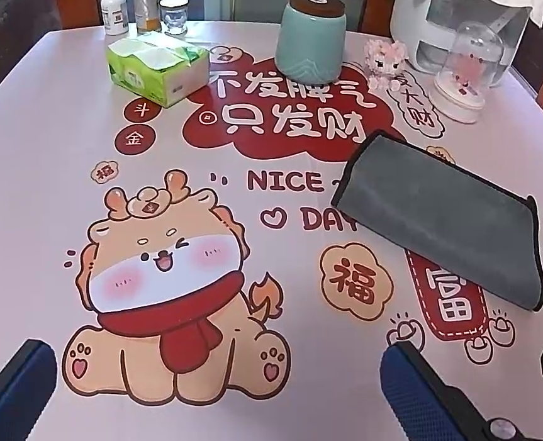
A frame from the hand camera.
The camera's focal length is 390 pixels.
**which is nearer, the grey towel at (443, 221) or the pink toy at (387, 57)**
The grey towel is in front.

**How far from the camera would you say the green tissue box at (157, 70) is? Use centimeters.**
The camera is 49.3 centimetres from the green tissue box at (157, 70).

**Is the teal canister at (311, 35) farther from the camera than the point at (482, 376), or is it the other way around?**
It's the teal canister at (311, 35).

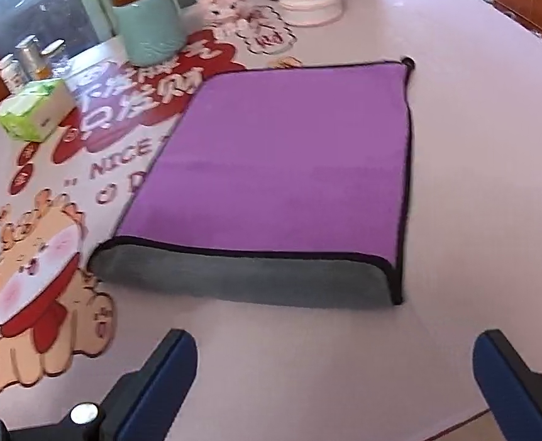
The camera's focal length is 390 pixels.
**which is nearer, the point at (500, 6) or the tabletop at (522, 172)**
The tabletop at (522, 172) is in front.

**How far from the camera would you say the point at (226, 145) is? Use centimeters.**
The camera is 42.9 centimetres from the point at (226, 145).

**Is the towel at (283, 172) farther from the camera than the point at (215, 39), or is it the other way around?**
It's the point at (215, 39).

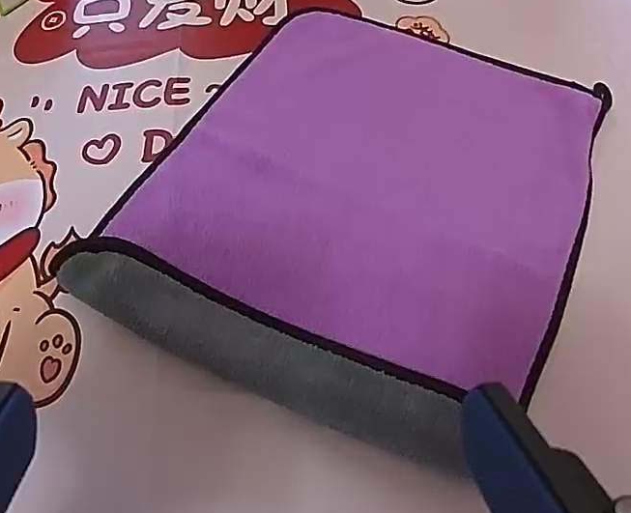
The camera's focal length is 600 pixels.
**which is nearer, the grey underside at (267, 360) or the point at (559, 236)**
The grey underside at (267, 360) is in front.

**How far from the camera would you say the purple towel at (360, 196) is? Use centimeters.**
The camera is 39.5 centimetres from the purple towel at (360, 196).

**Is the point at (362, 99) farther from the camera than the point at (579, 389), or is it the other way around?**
It's the point at (362, 99).

